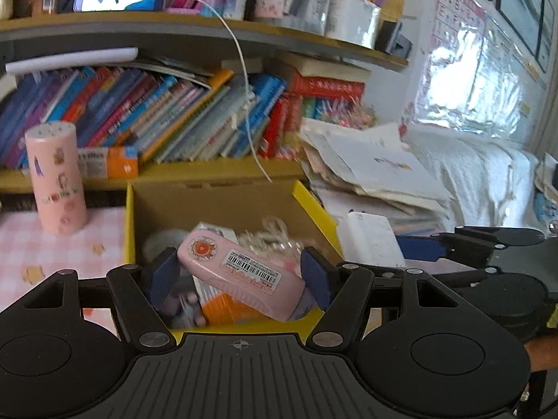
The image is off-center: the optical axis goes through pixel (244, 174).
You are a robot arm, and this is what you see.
Question: camera frame is x right, y down, z forward. where is the pink eraser, in millimetres?
Answer: -14, 37, 138

Question: Where would the pink cylinder be in the camera's coordinate system (x right, y down, z forward)? Give x, y, z in millimetres.
Answer: -259, -50, 338

